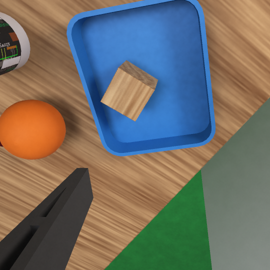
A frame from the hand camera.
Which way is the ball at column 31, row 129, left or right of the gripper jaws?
left
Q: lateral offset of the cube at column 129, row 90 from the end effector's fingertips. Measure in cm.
left: 5.0
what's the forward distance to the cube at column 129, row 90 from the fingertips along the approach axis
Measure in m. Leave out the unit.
0.124
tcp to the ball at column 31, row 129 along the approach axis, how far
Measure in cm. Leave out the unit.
11.1
